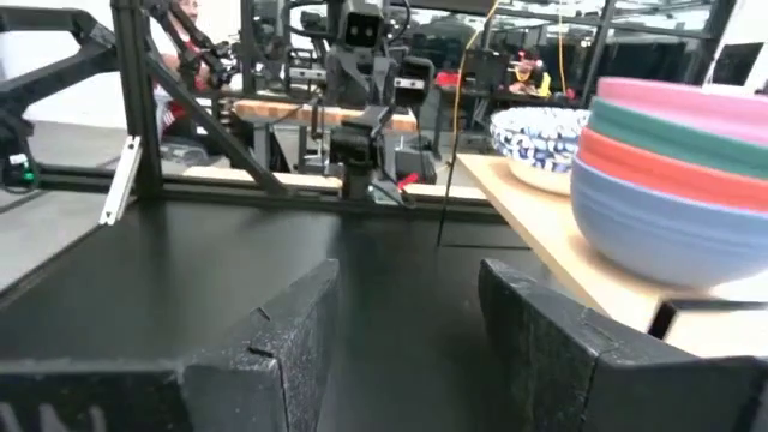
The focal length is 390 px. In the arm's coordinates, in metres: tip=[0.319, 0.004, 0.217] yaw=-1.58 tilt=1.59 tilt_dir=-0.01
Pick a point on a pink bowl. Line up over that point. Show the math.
Pink bowl: at (732, 115)
Where the gripper would land: below the picture
Gap right in the picture ≈ 0.163 m
Gap up in the picture ≈ 0.107 m
Picture right, in the arm's axes = (cos(yaw), sin(yaw)) = (cos(-1.58), sin(-1.58)) = (-0.009, -1.000)
Picture up, in the arm's axes = (-sin(yaw), cos(yaw)) = (1.000, -0.009)
Move = gap right × picture right + gap up × picture up = 0.163 × (-0.009, -1.000) + 0.107 × (1.000, -0.009) = (0.106, -0.164) m
Goal = tip + move = (0.319, 0.004) + (0.106, -0.164) = (0.425, -0.160) m
Distance to move = √(0.106² + (-0.164)²) = 0.195 m
Lined up already (within 0.02 m)? 0.195 ≥ 0.02, so no
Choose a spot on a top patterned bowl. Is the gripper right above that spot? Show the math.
Top patterned bowl: at (534, 132)
Where the gripper would land: below the picture
Gap right in the picture ≈ 0.148 m
Gap up in the picture ≈ 0.319 m
Picture right, in the arm's axes = (cos(yaw), sin(yaw)) = (cos(-1.58), sin(-1.58)) = (-0.009, -1.000)
Picture up, in the arm's axes = (-sin(yaw), cos(yaw)) = (1.000, -0.009)
Move = gap right × picture right + gap up × picture up = 0.148 × (-0.009, -1.000) + 0.319 × (1.000, -0.009) = (0.318, -0.151) m
Goal = tip + move = (0.319, 0.004) + (0.318, -0.151) = (0.637, -0.147) m
Distance to move = √(0.318² + (-0.151)²) = 0.352 m
Lined up (within 0.02 m)? 0.352 ≥ 0.02, so no
